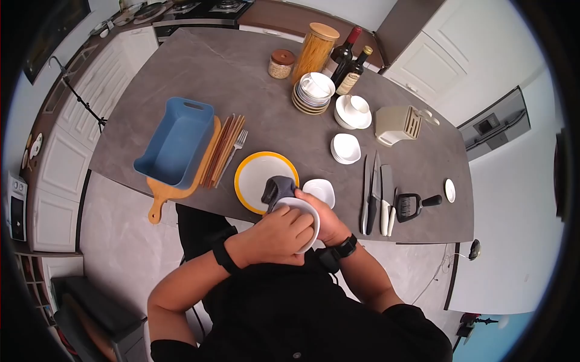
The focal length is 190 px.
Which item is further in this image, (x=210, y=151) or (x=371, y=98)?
(x=371, y=98)

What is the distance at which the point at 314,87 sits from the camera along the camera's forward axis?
0.523m

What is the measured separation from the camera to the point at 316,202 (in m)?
0.341

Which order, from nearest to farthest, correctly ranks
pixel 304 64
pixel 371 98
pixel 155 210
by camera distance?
pixel 155 210 < pixel 304 64 < pixel 371 98

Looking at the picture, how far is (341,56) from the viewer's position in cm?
51.2

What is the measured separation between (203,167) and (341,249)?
0.422 m

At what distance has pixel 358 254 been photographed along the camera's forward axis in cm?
36.1

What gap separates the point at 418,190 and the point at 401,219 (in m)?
0.188

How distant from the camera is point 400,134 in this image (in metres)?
0.618

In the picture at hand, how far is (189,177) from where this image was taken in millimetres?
433

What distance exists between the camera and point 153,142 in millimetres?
426

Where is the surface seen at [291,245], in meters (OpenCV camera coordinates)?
(0.009, 0.121, 0.300)

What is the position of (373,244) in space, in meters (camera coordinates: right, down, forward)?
(0.772, 0.617, 1.430)

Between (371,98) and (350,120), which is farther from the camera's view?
(371,98)

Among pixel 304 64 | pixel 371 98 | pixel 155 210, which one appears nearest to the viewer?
pixel 155 210

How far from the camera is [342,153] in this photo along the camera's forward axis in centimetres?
57.8

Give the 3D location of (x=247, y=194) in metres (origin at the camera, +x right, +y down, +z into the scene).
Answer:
(-0.103, 0.054, 0.482)

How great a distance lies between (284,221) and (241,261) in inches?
4.10

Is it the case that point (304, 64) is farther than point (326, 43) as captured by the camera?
Yes

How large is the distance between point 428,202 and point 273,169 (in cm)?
52.9

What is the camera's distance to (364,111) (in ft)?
1.871

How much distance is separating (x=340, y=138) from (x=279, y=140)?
197 mm

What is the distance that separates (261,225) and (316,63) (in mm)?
550
